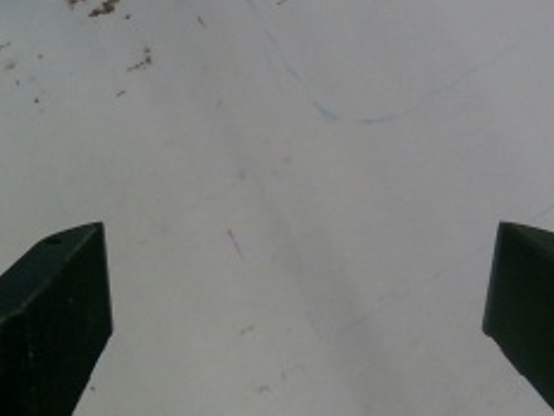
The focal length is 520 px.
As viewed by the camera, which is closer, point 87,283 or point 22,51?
point 87,283

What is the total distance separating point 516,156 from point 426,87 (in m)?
0.052

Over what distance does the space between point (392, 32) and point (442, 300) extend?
126 millimetres

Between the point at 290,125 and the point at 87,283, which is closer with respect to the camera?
the point at 87,283

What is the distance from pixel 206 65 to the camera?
247 mm

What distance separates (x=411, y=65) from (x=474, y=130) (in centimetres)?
4.1

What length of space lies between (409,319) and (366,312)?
0.019 metres

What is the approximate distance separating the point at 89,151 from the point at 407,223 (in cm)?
15.2

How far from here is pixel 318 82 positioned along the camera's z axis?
0.246 m

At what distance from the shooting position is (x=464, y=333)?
0.770ft

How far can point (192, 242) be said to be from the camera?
0.782ft

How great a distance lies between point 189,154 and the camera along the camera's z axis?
242 millimetres

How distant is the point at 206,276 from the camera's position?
237mm

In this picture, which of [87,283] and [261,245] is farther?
[261,245]

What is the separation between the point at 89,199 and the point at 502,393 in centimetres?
20.7

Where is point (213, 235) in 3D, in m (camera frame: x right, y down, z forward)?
(-0.029, 0.013, 0.239)

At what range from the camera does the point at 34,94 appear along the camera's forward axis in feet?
0.805

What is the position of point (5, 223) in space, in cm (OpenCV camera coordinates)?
(-12.9, 0.7, 23.9)

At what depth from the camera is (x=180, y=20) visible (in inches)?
9.80

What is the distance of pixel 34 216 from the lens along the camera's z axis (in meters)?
0.240

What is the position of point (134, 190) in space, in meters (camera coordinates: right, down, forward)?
(-0.067, -0.008, 0.241)
